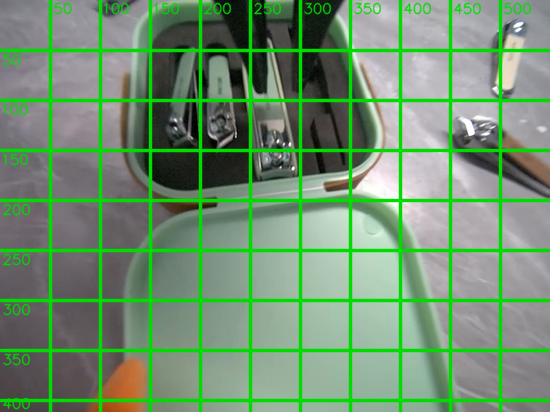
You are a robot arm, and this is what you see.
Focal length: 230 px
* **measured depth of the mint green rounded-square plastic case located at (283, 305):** 9.2 cm
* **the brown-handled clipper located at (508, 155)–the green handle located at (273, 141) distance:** 12.2 cm
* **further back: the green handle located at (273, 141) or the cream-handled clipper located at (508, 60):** the cream-handled clipper
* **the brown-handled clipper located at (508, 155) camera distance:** 11.1 cm
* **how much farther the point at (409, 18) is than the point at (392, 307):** 6.4 cm
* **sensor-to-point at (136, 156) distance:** 10.4 cm
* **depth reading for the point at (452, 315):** 9.3 cm
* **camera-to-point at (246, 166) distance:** 10.7 cm
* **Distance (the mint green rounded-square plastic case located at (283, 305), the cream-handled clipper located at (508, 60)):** 19.5 cm
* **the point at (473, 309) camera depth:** 9.4 cm
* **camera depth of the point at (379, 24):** 15.3 cm
